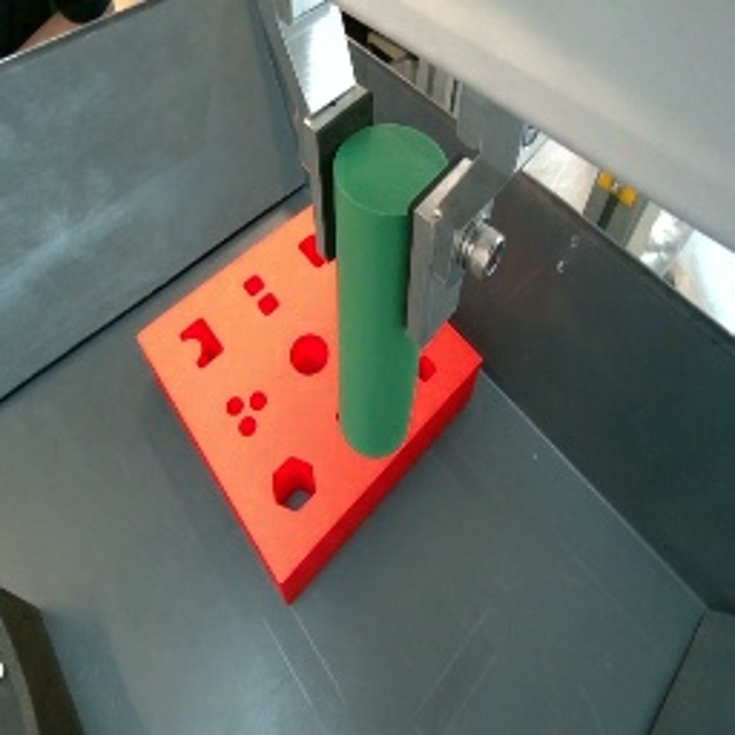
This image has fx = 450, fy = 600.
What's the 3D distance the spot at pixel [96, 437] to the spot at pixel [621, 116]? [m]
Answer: 0.463 m.
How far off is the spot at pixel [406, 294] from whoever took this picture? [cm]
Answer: 13.3 cm.
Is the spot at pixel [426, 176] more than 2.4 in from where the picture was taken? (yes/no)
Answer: Yes.
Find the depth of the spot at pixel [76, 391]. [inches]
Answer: 17.4 in.
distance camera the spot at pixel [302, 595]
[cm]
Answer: 36.2 cm.
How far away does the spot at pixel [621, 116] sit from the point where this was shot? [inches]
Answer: 2.5 in.
